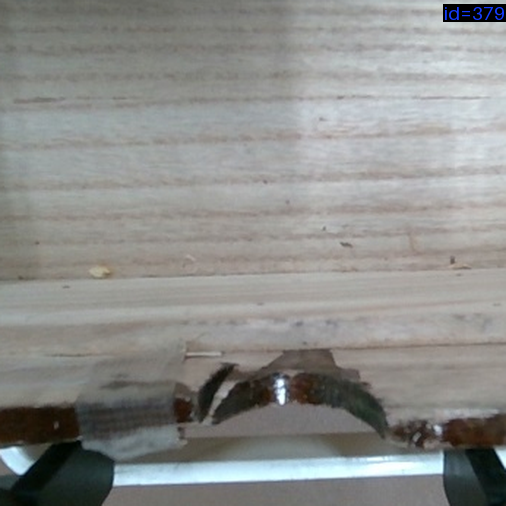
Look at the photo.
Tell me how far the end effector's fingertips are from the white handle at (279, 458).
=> 2.5cm
